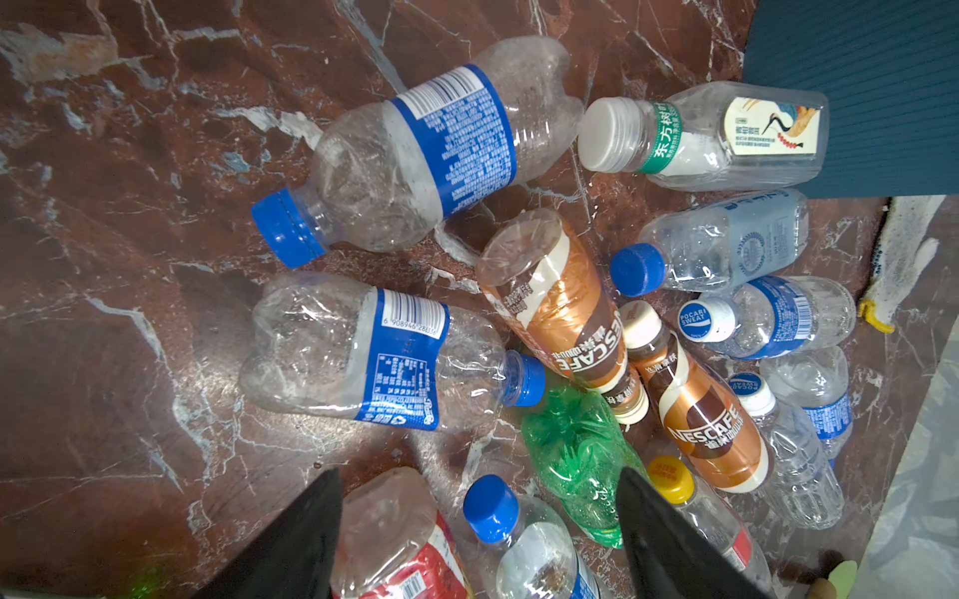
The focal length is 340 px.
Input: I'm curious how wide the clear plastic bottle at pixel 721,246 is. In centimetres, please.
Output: ~5.5 cm.
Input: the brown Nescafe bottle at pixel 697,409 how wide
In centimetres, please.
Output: ~5.1 cm.
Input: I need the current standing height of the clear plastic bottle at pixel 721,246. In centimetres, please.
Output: ~5.7 cm.
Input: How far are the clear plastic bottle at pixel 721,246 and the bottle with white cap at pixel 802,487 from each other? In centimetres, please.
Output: ~24.8 cm.
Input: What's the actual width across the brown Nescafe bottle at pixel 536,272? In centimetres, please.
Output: ~5.0 cm.
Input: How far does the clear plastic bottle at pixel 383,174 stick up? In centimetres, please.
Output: ~6.2 cm.
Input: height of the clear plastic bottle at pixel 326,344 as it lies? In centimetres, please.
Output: ~5.5 cm.
